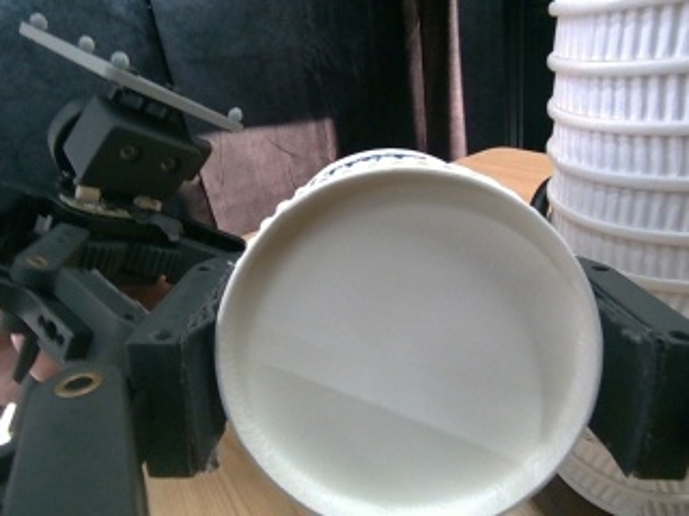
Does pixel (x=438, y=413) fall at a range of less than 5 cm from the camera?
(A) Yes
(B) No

(B) No

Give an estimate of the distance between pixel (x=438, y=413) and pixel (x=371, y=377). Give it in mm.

12 mm

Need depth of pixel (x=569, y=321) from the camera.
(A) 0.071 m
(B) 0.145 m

(A) 0.071 m

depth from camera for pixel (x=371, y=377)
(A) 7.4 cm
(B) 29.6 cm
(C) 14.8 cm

(A) 7.4 cm

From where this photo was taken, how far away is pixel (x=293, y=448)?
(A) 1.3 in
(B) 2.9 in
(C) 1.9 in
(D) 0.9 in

(B) 2.9 in

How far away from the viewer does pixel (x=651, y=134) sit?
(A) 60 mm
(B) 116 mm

(B) 116 mm

